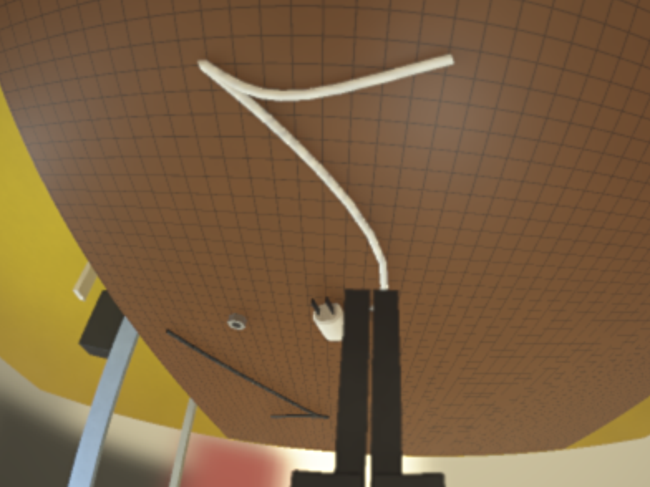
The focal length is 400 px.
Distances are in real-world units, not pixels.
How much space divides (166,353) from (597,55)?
0.534 metres

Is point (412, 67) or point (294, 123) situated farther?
point (294, 123)

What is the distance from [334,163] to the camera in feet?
0.766

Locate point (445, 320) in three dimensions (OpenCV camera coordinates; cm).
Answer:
(10.9, 7.1, 34.5)

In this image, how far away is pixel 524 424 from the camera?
574 mm

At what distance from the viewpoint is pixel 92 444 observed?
1411mm

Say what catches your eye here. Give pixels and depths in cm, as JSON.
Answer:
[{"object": "charger", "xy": [329, 318], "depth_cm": 32.8}, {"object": "nut", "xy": [237, 322], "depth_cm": 37.1}]

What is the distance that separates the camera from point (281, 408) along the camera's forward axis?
57.9 centimetres

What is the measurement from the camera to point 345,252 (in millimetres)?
292

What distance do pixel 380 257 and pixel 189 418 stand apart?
8.998 ft

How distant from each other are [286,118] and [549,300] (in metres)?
0.268

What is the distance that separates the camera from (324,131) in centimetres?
21.8

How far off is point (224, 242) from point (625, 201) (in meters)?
0.298

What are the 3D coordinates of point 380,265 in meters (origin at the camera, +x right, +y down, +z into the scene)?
(0.041, 0.017, 0.291)

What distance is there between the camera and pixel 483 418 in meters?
0.548

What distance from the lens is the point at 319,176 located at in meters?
0.242
